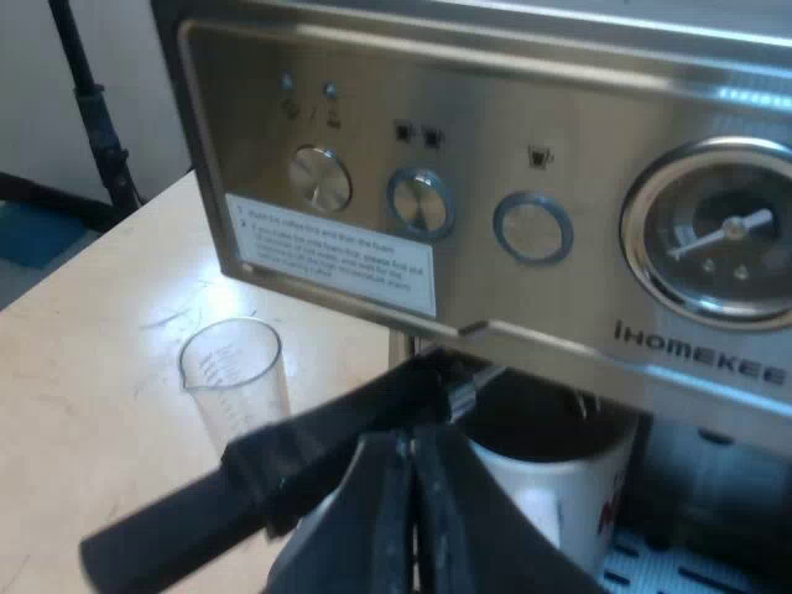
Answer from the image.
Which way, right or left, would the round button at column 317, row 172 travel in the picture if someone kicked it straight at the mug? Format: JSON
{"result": "right"}
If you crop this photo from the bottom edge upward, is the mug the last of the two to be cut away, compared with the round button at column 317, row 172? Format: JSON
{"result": "no"}
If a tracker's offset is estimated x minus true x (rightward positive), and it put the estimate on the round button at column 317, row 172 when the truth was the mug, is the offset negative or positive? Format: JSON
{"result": "negative"}
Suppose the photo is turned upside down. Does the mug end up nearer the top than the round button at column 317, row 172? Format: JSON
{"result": "yes"}
